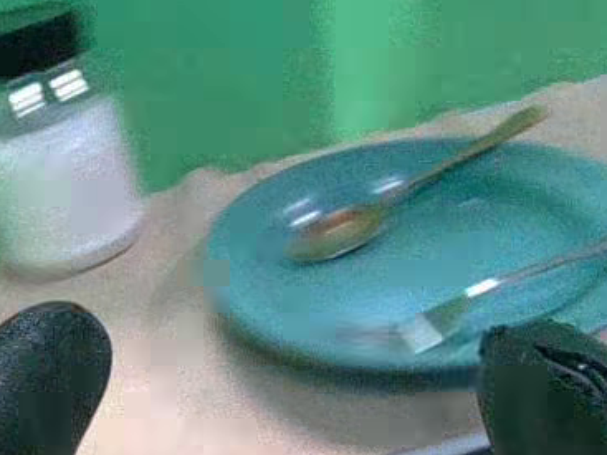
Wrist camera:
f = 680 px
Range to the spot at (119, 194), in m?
0.429 m
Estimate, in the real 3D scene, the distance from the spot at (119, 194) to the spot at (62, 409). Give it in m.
0.361 m
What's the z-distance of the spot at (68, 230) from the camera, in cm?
40.1 cm
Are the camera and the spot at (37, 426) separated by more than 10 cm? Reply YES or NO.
NO
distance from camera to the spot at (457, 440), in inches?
10.2 in
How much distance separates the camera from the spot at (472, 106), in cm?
58.0 cm
